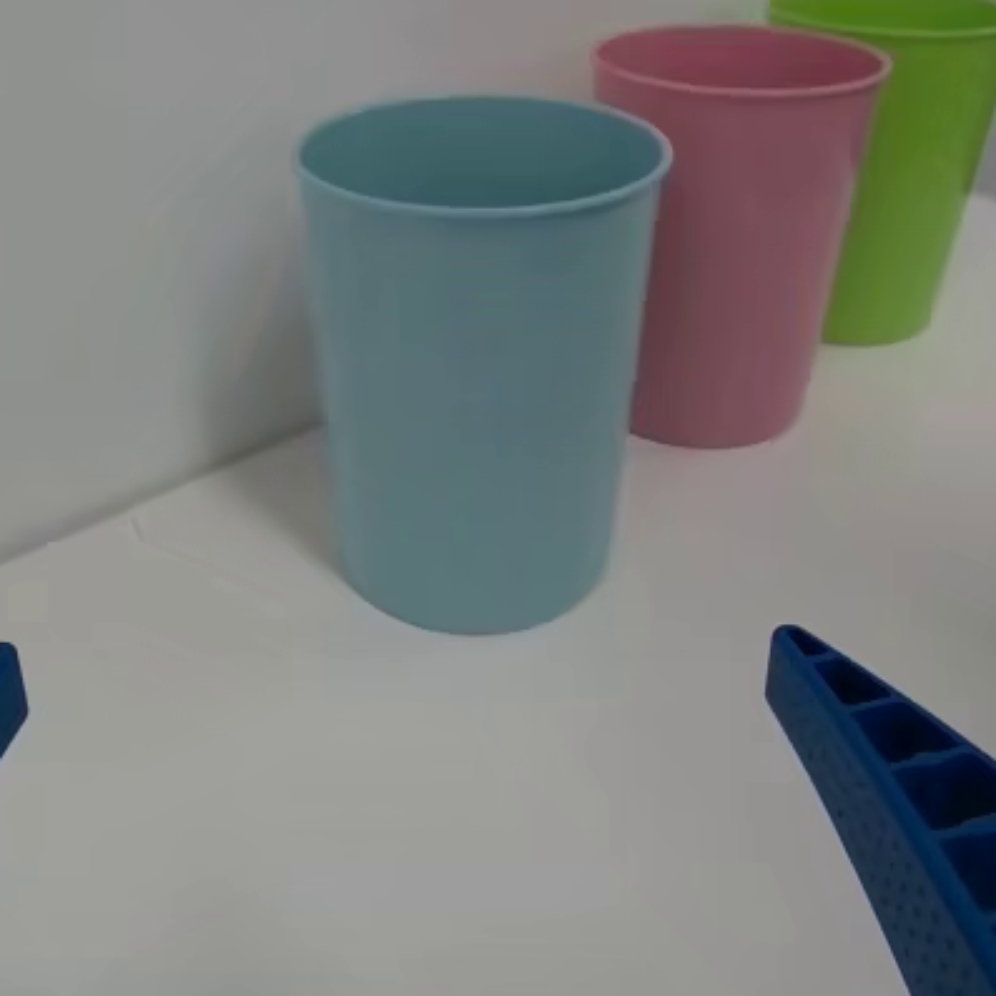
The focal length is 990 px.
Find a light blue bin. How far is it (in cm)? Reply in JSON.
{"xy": [472, 380], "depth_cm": 40.5}
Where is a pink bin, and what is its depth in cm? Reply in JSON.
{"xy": [726, 247], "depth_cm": 54.8}
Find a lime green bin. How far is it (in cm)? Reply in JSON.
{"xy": [899, 169], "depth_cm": 64.1}
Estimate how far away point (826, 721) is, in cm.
12.4
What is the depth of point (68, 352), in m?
0.519
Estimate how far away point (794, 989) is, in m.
0.333
